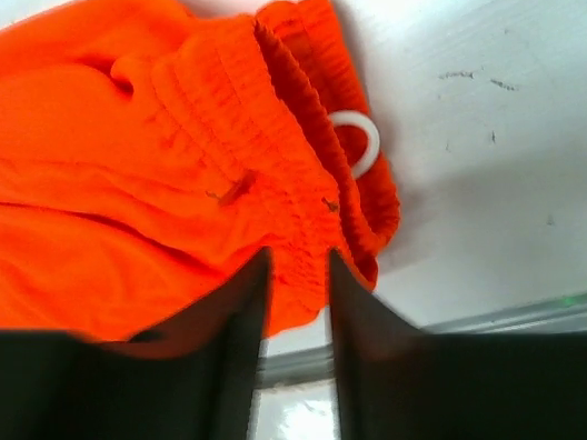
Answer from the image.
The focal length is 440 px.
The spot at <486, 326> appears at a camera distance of 27.0 centimetres.
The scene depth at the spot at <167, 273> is 30.6 centimetres.
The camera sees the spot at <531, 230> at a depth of 22.8 centimetres.
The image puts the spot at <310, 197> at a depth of 20.6 centimetres.
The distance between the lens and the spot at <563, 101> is 19.2 centimetres.
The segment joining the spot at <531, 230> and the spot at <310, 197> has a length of 12.4 centimetres.
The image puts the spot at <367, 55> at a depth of 21.4 centimetres.
